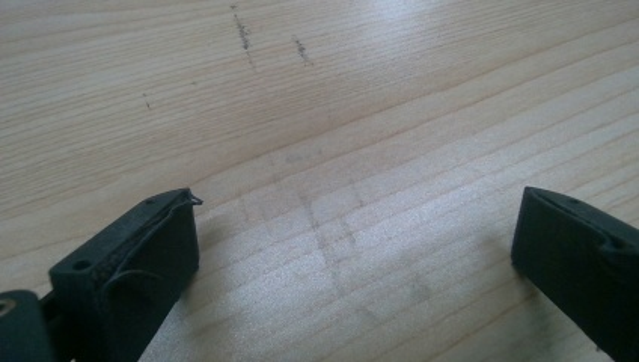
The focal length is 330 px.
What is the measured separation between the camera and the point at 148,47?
0.451 feet

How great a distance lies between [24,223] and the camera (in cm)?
10.4

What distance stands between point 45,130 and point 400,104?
0.432 ft

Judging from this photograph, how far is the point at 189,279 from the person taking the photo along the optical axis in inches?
3.75

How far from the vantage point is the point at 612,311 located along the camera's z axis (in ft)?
0.205

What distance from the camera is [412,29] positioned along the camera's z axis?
0.463 feet

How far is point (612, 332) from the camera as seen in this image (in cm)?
6.3

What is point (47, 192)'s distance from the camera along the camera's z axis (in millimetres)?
109

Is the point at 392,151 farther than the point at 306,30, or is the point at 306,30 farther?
the point at 306,30

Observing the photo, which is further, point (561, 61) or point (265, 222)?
point (561, 61)

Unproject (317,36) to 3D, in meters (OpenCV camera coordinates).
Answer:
(-0.001, -0.062, 0.139)

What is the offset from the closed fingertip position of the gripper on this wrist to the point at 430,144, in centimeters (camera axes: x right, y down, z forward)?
(2.9, -2.1, 0.2)

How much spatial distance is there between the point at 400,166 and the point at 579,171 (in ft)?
0.202

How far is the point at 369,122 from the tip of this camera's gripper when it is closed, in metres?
0.031

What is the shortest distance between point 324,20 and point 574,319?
13.5cm

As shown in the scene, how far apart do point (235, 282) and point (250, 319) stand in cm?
1.1

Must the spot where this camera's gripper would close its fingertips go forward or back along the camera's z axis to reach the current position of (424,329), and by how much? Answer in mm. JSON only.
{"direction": "back", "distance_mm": 24}

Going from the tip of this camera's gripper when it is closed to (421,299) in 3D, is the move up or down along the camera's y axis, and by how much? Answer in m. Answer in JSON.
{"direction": "down", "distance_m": 0.026}

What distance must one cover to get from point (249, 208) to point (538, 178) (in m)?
0.098

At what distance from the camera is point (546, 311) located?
0.092m

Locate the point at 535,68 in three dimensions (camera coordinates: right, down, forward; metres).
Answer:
(0.088, -0.046, 0.132)

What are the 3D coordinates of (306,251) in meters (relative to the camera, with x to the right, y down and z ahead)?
(-0.004, 0.021, 0.099)

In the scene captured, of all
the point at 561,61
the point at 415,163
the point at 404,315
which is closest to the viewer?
the point at 404,315

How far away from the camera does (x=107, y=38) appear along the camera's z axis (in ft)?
0.460

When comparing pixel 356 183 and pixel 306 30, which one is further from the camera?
pixel 306 30

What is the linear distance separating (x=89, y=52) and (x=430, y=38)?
0.473ft

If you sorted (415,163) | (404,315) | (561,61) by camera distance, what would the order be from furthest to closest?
(561,61) > (415,163) > (404,315)
